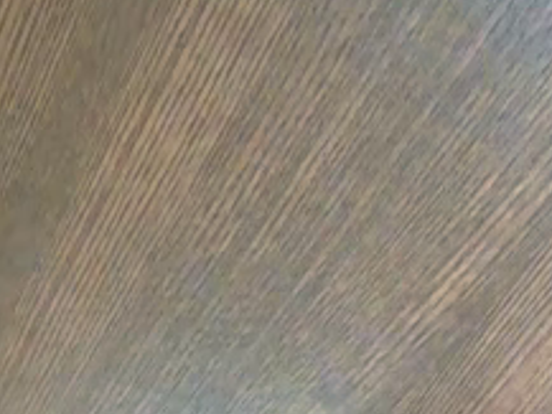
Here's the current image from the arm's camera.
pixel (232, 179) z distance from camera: 10.7in
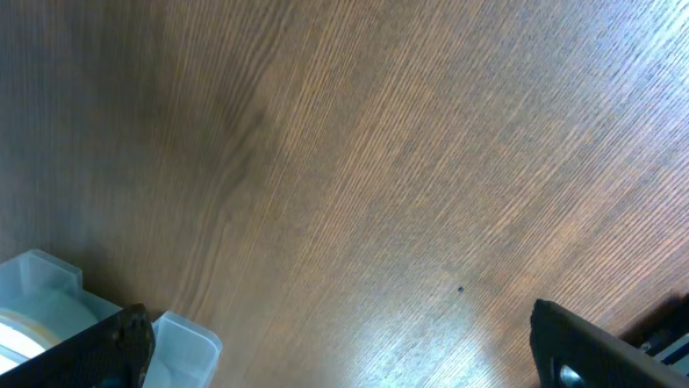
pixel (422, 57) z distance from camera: 9.2in
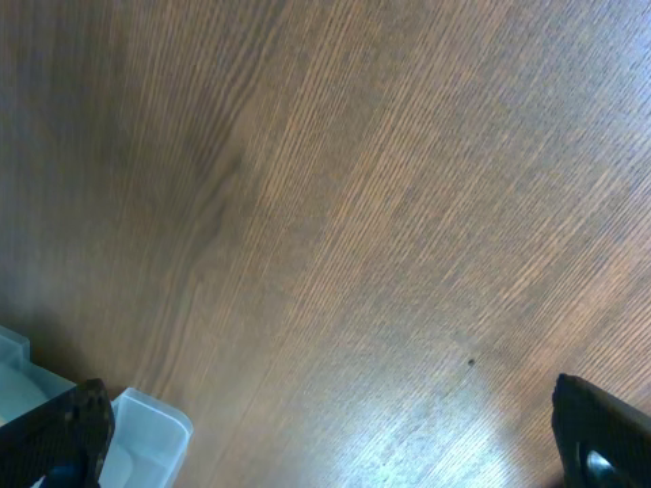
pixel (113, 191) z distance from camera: 12.2in
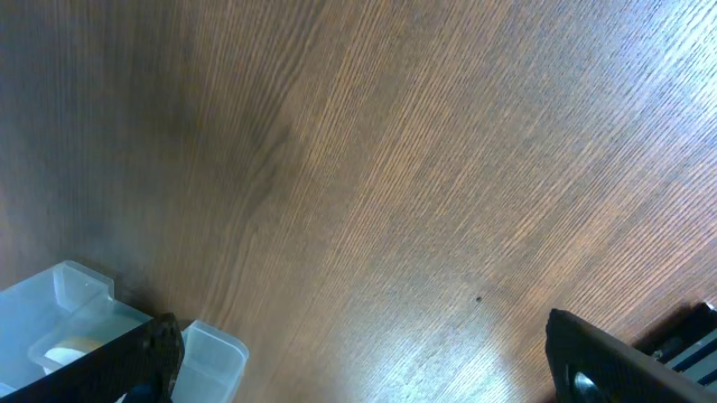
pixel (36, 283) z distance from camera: 16.1in
